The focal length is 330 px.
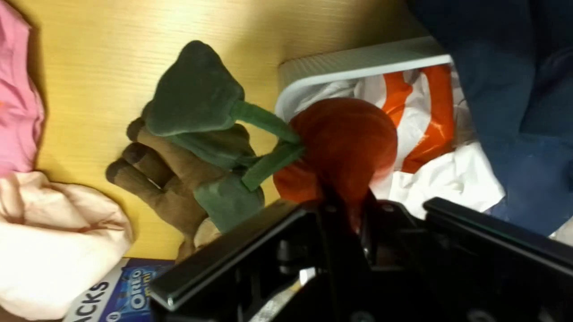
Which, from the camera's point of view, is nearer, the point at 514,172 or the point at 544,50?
the point at 544,50

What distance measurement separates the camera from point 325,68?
255 mm

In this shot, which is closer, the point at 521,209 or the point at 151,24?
the point at 521,209

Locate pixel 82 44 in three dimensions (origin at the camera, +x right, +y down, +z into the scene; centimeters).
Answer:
(-21.9, -12.6, 35.3)

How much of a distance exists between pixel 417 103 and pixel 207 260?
0.229 meters

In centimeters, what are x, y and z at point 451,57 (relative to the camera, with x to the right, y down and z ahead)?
(11.4, -7.2, 22.7)

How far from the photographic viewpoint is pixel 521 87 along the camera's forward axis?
226mm

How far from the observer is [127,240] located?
43.0 centimetres

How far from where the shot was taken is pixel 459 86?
26.4 cm

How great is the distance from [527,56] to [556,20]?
24 mm

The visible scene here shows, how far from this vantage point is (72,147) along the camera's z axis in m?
0.399

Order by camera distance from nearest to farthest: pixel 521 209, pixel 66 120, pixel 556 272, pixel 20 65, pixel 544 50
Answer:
pixel 556 272, pixel 544 50, pixel 521 209, pixel 20 65, pixel 66 120

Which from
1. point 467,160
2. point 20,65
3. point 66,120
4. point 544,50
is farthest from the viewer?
point 66,120

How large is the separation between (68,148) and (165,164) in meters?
0.118

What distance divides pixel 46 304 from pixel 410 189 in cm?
44.7

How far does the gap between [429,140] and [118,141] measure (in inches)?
13.67

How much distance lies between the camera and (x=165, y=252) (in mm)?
475

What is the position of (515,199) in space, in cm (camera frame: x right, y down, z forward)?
(20.4, 3.4, 29.3)

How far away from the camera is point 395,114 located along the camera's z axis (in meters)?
0.271

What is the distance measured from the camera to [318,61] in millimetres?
311

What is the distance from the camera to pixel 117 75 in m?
0.369

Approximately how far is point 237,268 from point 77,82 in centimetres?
37.1

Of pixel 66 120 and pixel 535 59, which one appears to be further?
pixel 66 120
